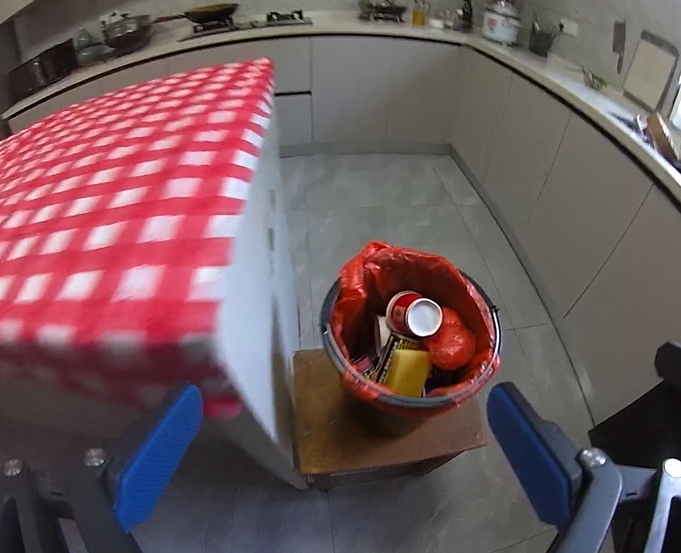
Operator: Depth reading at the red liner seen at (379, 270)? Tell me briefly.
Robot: 50.1 cm, roughly.
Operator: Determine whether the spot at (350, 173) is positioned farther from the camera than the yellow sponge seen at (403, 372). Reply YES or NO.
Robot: YES
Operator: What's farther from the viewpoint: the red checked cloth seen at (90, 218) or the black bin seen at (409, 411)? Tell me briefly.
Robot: It's the black bin.
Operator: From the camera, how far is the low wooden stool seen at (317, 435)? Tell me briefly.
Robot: The low wooden stool seen at (317, 435) sits about 55.9 cm away.
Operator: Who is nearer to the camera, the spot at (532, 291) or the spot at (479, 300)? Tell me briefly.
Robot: The spot at (479, 300) is nearer the lens.
